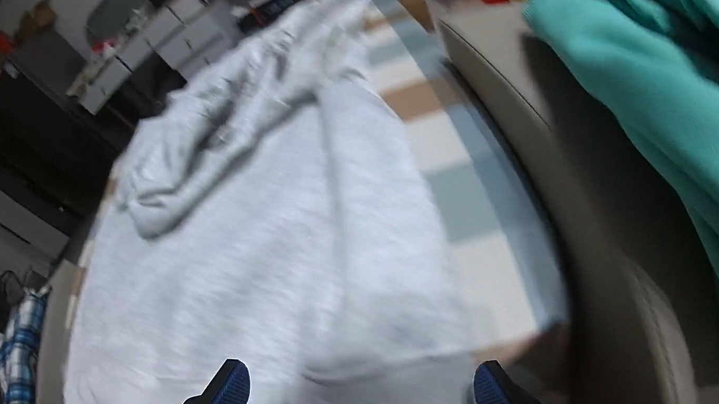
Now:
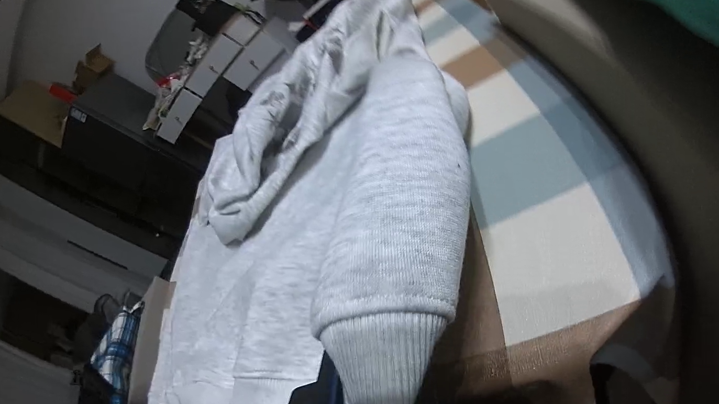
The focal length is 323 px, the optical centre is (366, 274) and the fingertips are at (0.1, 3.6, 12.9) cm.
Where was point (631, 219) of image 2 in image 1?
[536, 267]
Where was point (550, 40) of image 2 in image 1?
[498, 97]
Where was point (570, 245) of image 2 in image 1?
[479, 285]
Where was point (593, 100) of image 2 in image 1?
[521, 157]
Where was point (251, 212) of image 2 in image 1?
[174, 209]
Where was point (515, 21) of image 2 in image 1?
[466, 67]
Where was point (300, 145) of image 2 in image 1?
[232, 148]
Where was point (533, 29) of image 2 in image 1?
[483, 81]
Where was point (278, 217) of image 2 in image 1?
[203, 219]
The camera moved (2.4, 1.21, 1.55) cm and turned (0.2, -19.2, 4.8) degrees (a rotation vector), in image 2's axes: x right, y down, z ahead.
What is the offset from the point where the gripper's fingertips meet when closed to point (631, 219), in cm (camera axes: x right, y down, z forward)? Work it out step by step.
Same point in image 1: (536, 267)
Lens distortion: too large to triangulate
Estimated depth ≈ 11.2 cm
Right of the camera ≈ 12.5 cm
Down from the camera ≈ -2.6 cm
Offset = (right, down, depth) - fingertips = (12.5, -2.6, 11.2) - (0.1, 3.6, 12.9) = (12.4, -6.2, -1.7) cm
Between the fingers? no
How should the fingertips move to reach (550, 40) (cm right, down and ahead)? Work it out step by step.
Same point in image 1: (498, 97)
Lens distortion: too large to triangulate
Estimated depth ≈ 13.9 cm
Right of the camera ≈ 11.7 cm
Down from the camera ≈ -14.9 cm
Offset = (right, down, depth) - fingertips = (11.7, -14.9, 13.9) - (0.1, 3.6, 12.9) = (11.6, -18.5, 1.0) cm
Between the fingers? no
